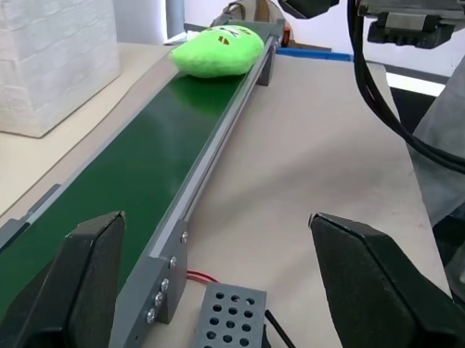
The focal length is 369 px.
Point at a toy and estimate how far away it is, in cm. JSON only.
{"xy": [217, 50], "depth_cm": 40.4}
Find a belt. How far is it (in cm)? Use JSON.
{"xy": [102, 181], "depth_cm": 26.9}
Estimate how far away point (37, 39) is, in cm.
40.1
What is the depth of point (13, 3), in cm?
36.4
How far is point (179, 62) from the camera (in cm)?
41.8
